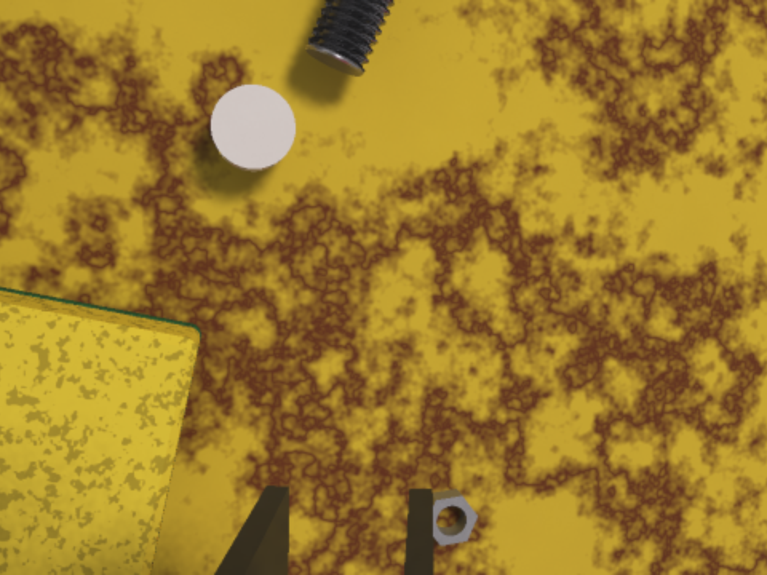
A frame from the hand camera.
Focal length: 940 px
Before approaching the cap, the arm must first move 0.030 metres to the left and 0.068 metres up.
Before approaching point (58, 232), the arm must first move 0.080 metres to the left and 0.043 metres up.
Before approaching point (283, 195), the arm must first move 0.026 metres to the left and 0.052 metres up.
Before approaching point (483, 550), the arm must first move 0.027 metres to the right and 0.047 metres down.
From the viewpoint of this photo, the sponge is 0.210 metres away.
